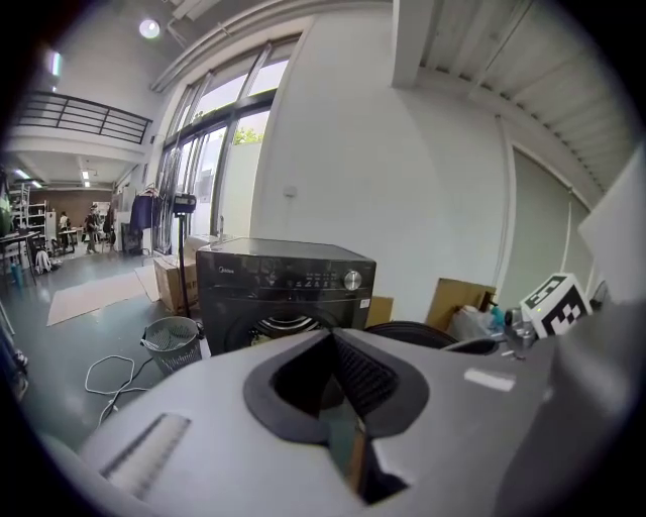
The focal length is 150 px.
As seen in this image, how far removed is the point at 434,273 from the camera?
3.423 feet

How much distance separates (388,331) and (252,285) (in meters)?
0.416

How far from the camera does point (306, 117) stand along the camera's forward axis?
1077 mm

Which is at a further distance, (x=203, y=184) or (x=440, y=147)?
(x=203, y=184)

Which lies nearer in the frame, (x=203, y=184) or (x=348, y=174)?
(x=348, y=174)

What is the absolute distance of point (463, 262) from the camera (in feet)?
3.196

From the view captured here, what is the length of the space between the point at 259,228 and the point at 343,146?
1008mm

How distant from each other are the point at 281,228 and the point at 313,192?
41.2cm

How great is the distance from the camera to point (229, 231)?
180.8 cm

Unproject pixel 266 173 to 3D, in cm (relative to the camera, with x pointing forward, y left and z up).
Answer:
(123.4, 53.3, 77.6)

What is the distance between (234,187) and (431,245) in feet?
7.442

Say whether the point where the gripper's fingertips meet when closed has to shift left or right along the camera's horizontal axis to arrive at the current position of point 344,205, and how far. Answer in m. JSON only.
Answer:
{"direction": "right", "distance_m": 0.141}

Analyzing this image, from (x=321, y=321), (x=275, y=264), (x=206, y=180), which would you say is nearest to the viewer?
(x=275, y=264)

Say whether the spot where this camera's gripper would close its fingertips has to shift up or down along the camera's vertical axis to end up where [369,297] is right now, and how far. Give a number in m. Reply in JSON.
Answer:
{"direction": "down", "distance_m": 0.091}

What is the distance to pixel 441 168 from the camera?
0.912 metres

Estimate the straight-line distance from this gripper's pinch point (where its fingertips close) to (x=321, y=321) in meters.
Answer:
0.417

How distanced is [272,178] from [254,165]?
27.09 inches

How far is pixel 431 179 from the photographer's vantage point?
3.108 ft

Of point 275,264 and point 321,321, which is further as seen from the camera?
point 321,321

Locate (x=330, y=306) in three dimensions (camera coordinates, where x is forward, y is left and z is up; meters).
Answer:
(0.483, -0.017, -0.160)

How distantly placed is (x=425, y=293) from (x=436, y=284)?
0.381 ft

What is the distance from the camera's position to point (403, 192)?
101.4 centimetres

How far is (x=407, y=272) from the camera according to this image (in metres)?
1.091

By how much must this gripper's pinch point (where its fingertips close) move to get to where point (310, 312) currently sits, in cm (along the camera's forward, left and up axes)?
(35.9, 5.6, -12.2)

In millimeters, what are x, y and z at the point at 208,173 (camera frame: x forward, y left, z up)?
(1789, 1770, 1286)

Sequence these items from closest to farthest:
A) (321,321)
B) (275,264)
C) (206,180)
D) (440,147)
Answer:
(275,264), (321,321), (440,147), (206,180)

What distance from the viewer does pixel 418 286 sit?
1.085 m
